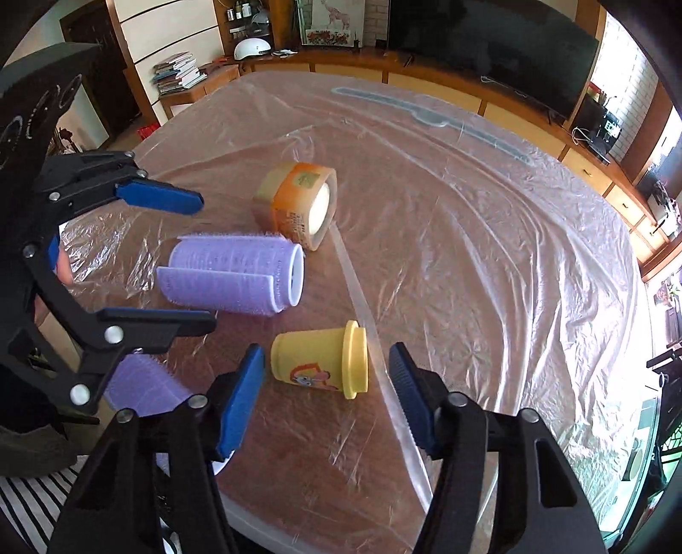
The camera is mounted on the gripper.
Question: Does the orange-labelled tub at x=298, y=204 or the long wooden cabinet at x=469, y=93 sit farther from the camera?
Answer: The long wooden cabinet, I'd say.

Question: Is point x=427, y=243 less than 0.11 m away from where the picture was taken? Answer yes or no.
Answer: No

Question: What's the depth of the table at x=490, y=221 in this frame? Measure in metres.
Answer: It's about 0.171 m away.

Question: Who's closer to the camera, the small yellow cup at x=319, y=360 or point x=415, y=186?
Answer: The small yellow cup at x=319, y=360 is the nearer one.

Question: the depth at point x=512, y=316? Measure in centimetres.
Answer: Roughly 13.7 cm.

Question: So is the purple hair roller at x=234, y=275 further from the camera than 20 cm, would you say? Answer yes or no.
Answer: No

